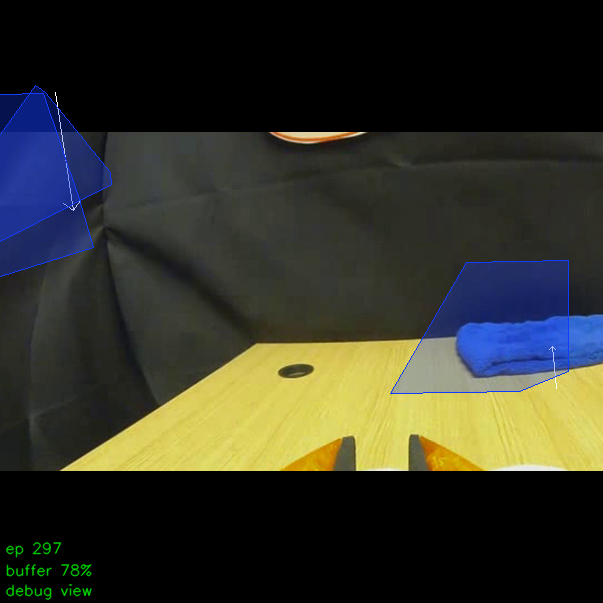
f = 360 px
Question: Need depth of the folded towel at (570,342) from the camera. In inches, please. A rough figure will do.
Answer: 15

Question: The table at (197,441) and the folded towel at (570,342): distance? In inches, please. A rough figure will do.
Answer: 20

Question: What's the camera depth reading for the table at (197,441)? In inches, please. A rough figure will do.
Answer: 14

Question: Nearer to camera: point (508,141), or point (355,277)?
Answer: point (508,141)

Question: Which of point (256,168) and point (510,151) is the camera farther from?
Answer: point (256,168)

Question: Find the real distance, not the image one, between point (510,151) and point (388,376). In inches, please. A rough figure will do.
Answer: 17

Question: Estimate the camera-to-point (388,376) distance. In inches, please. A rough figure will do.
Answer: 19

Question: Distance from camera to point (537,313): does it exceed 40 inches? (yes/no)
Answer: No

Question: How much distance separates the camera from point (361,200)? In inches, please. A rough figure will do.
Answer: 21

